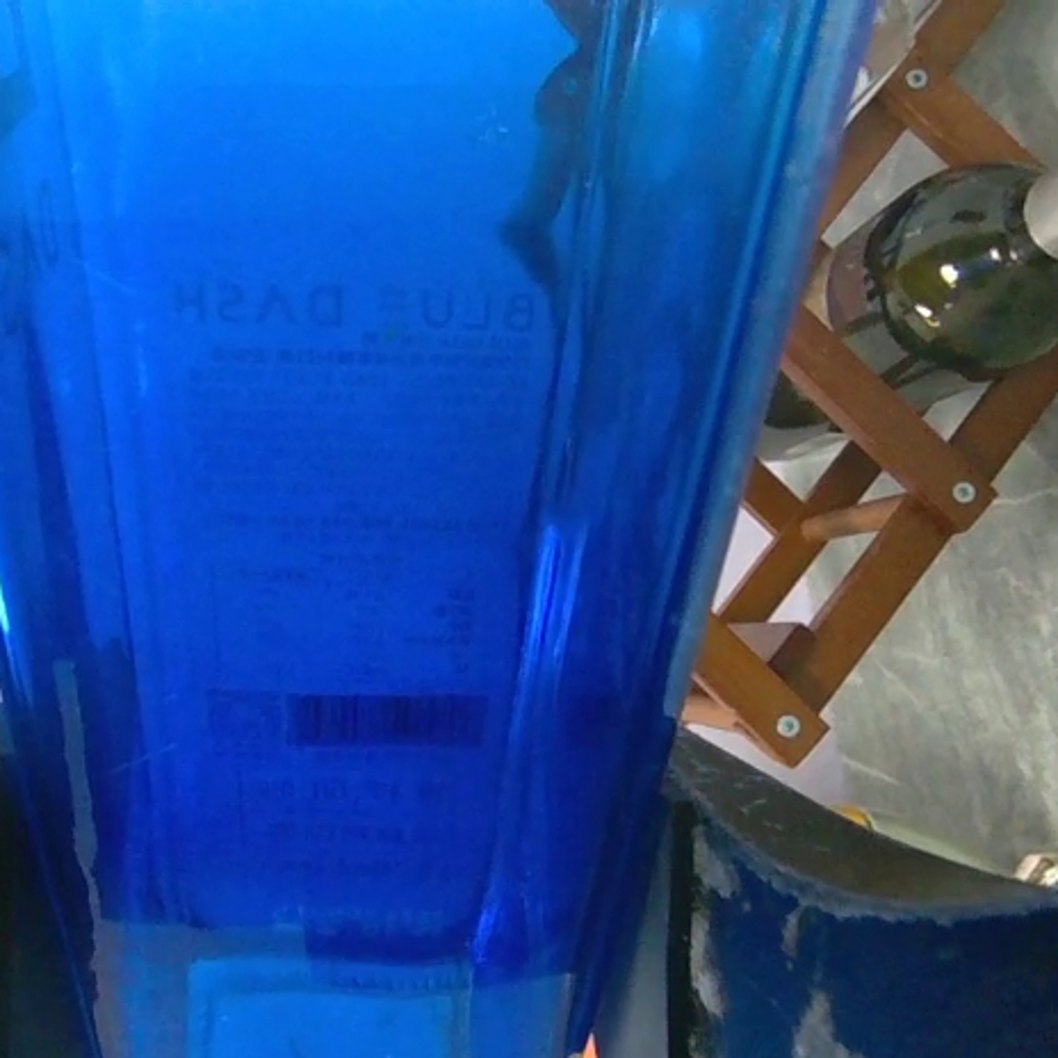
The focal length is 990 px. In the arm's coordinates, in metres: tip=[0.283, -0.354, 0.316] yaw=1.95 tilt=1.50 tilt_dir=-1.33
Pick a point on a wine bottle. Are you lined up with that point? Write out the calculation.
Wine bottle: at (951, 286)
Going straight down, the gripper lands: right of the picture
Error right in the picture ≈ -0.188 m
Error up in the picture ≈ -0.038 m
Picture right, in the arm's axes = (cos(yaw), sin(yaw)) = (cos(1.95), sin(1.95)) = (-0.370, 0.929)
Picture up, in the arm's axes = (-sin(yaw), cos(yaw)) = (-0.929, -0.370)
Move = error right × picture right + error up × picture up = -0.188 × (-0.370, 0.929) + (-0.038) × (-0.929, -0.370) = (0.105, -0.161) m
Goal = tip + move = (0.283, -0.354) + (0.105, -0.161) = (0.388, -0.515) m
Length of the move = √(0.105² + (-0.161)²) = 0.192 m
Lined up (within 0.02 m)? 0.192 ≥ 0.02, so no
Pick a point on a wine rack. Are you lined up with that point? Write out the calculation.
Wine rack: at (771, 666)
Going straight down, the gripper lands: right of the picture
Error right in the picture ≈ -0.117 m
Error up in the picture ≈ -0.145 m
Picture right, in the arm's axes = (cos(yaw), sin(yaw)) = (cos(1.95), sin(1.95)) = (-0.370, 0.929)
Picture up, in the arm's axes = (-sin(yaw), cos(yaw)) = (-0.929, -0.370)
Move = error right × picture right + error up × picture up = -0.117 × (-0.370, 0.929) + (-0.145) × (-0.929, -0.370) = (0.178, -0.055) m
Goal = tip + move = (0.283, -0.354) + (0.178, -0.055) = (0.461, -0.409) m
Length of the move = √(0.178² + (-0.055)²) = 0.186 m
Lined up (within 0.02 m)? 0.186 ≥ 0.02, so no
